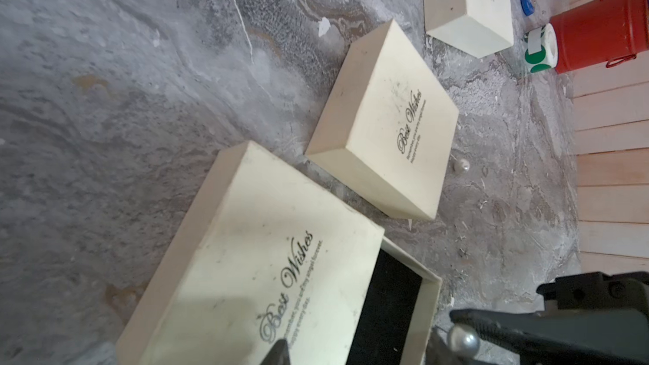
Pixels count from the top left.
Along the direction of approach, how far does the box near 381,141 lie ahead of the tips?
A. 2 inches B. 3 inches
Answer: B.
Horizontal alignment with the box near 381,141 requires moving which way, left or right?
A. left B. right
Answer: B.
